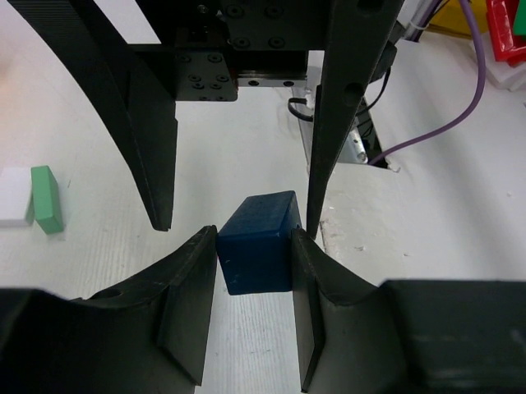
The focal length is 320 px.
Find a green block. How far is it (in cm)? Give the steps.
Pixel: (46, 203)
Endpoints: (41, 167), (50, 233)
Size in pixels = √((50 − 41)² + (233 − 167)²) = 67 px
Physical size ≈ 6.6 cm
Depth = focal length × physical size / size in pixels = 320 × 6.6 / 67 = 31.5 cm
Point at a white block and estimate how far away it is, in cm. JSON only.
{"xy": [15, 180], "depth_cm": 31.4}
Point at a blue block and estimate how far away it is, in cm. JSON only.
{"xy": [252, 244], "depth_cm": 14.6}
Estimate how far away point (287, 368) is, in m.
0.282
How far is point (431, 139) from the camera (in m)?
0.520
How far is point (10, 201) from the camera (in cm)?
30.2
